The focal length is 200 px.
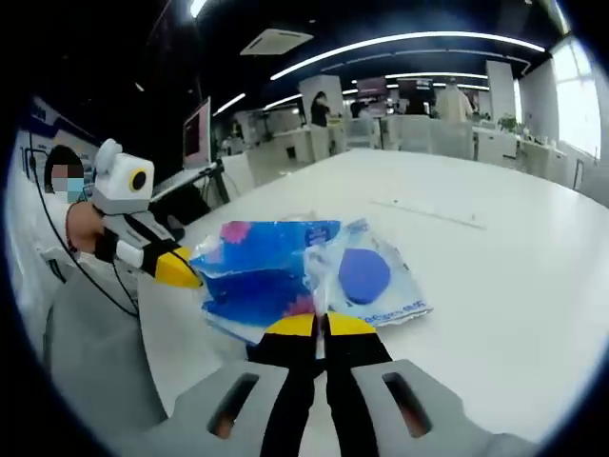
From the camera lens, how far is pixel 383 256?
291mm

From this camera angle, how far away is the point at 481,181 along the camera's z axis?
486 mm

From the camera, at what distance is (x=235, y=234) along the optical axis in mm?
185

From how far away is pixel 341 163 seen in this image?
88.2 centimetres

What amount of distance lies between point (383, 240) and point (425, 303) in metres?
0.136

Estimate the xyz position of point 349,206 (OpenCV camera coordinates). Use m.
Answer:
(0.086, -0.041, 0.488)

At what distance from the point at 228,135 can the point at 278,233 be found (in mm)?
5359

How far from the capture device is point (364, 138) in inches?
110.39

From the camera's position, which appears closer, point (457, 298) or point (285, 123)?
point (457, 298)

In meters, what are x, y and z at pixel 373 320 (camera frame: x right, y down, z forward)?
(0.063, 0.105, 0.192)

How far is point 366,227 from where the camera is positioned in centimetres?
35.2

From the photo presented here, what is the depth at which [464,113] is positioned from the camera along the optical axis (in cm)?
165.4

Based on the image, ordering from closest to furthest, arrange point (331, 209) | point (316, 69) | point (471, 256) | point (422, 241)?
1. point (471, 256)
2. point (422, 241)
3. point (331, 209)
4. point (316, 69)

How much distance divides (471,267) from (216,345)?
1.262 feet

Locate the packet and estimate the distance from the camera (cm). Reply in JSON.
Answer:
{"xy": [371, 281], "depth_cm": 25.5}

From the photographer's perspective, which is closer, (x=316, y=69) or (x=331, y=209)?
(x=331, y=209)

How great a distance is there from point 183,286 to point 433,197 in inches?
21.10

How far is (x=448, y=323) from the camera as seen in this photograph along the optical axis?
17.8cm
